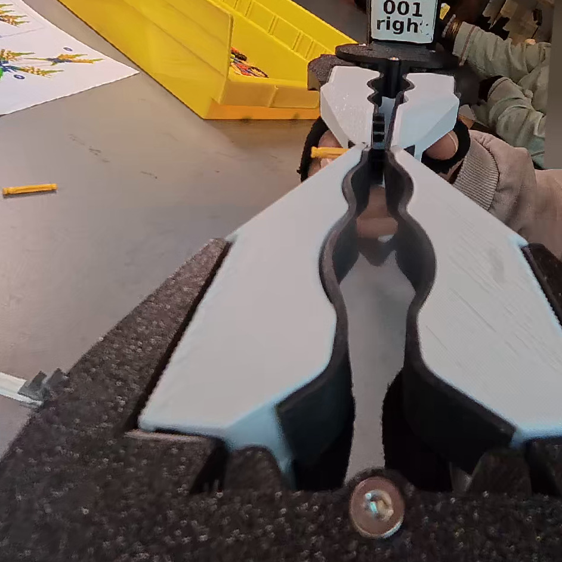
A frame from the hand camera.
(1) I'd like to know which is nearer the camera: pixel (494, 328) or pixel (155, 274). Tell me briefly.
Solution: Pixel (494, 328), by the look of it.
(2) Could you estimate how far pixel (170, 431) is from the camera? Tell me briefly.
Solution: Roughly 0.072 m from the viewpoint.
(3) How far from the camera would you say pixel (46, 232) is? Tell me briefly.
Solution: Looks like 0.282 m.
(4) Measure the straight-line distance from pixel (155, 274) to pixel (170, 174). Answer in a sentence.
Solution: It's about 0.111 m.
